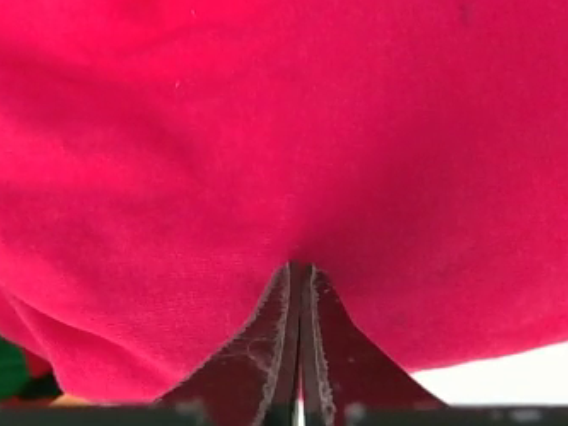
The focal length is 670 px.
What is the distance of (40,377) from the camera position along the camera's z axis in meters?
0.305

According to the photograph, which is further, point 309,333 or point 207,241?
point 207,241

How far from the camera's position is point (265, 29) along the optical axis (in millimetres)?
177

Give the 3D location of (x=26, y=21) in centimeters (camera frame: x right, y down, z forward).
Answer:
(-7.7, -5.8, 20.1)

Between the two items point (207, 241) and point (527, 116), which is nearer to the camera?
point (527, 116)

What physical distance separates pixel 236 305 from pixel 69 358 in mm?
52

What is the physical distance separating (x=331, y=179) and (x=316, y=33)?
0.038m

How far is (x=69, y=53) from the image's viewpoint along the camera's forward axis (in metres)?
0.198

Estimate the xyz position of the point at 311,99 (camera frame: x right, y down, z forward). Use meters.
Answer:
(0.007, -0.029, 0.170)

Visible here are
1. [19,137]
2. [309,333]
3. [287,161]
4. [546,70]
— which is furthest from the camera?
[19,137]

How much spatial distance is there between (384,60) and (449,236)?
4.6 centimetres

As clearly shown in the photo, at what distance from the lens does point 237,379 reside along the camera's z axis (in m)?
0.087

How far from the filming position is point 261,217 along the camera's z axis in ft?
0.563

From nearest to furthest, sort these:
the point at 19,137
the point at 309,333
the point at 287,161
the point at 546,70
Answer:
the point at 309,333 → the point at 546,70 → the point at 287,161 → the point at 19,137

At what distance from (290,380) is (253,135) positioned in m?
0.096

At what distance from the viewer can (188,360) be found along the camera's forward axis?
16.7 centimetres

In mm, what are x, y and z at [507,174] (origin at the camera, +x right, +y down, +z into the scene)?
(53, -9, 155)

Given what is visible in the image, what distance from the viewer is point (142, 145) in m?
0.184

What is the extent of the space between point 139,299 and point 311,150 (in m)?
0.058

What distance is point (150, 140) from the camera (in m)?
0.185

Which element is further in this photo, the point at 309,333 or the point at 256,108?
the point at 256,108

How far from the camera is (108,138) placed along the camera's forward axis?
0.611 feet

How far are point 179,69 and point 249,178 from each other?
3.9 cm
